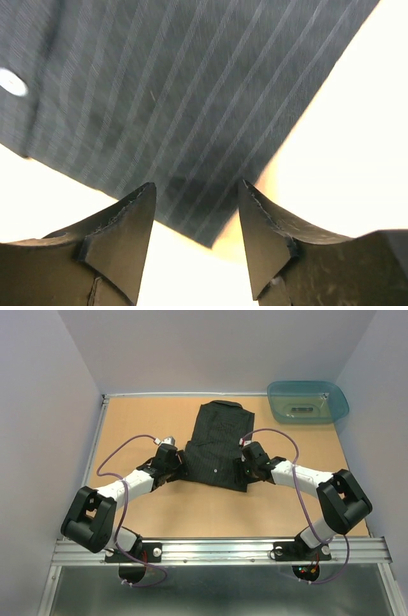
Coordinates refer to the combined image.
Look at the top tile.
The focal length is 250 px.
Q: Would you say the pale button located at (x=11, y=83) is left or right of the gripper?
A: left
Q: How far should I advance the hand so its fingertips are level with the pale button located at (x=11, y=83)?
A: 2.1 in from the fingertips.
